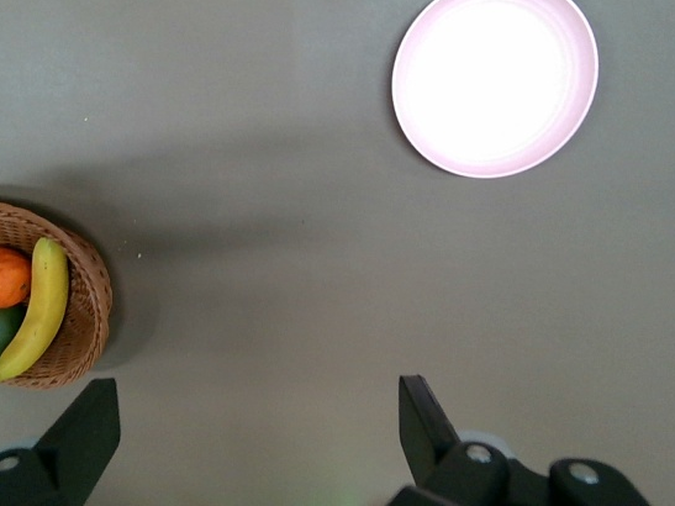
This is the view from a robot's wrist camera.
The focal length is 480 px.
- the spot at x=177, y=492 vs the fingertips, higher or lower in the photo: Lower
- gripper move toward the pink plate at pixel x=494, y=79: Right: 0.22 metres / up: 0.16 metres / forward: 0.35 metres
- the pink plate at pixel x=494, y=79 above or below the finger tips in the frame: Above
